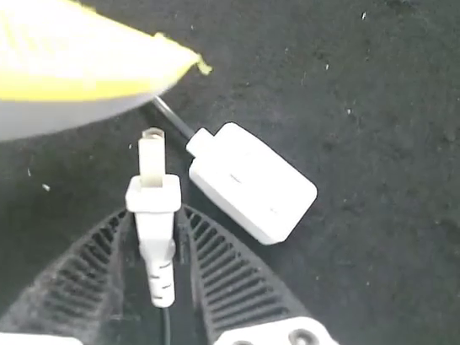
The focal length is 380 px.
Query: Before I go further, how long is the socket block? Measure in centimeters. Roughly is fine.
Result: 6 centimetres, roughly.
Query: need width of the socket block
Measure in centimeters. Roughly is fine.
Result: Approximately 3 centimetres.
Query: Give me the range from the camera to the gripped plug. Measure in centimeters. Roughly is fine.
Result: Around 11 centimetres.
